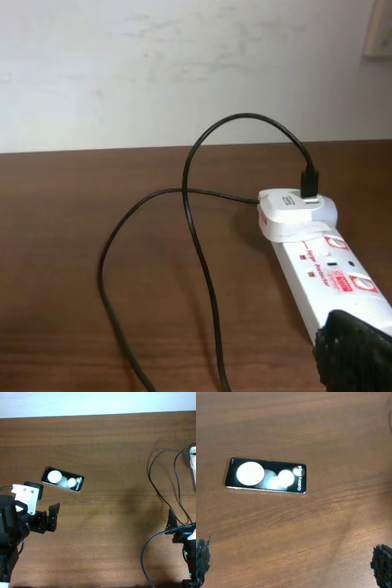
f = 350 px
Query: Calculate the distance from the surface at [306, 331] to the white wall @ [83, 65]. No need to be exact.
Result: Roughly 48cm in a straight line.
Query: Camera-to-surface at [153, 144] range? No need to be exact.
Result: 62cm or so.
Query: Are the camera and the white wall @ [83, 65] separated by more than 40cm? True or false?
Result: True
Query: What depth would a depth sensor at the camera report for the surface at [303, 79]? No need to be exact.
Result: Estimated at 59cm.
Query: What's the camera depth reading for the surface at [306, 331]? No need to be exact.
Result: 30cm or so.
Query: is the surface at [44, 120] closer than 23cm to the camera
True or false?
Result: False
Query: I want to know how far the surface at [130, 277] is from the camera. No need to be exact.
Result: I'd say 34cm.
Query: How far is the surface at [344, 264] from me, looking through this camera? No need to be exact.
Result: Estimated at 33cm.
